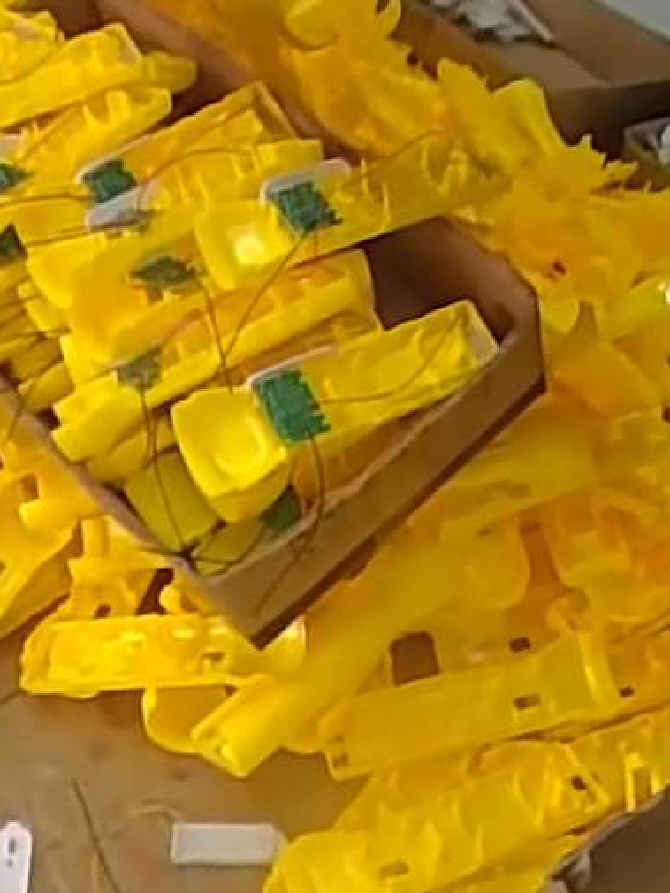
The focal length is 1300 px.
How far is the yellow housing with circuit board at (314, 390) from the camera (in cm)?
62.8
